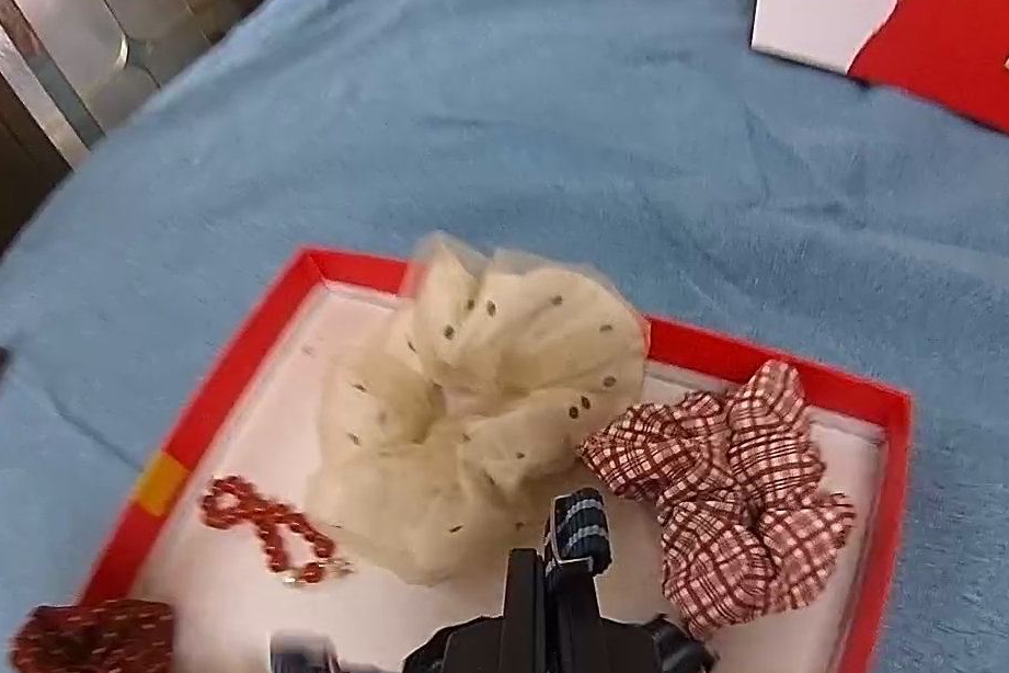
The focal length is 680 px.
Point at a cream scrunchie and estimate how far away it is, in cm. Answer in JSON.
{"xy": [458, 420], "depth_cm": 21.5}
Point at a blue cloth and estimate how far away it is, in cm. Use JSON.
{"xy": [379, 109], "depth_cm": 39.7}
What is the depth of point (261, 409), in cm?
27.5
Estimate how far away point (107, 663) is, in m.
0.191
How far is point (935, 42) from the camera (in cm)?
28.6
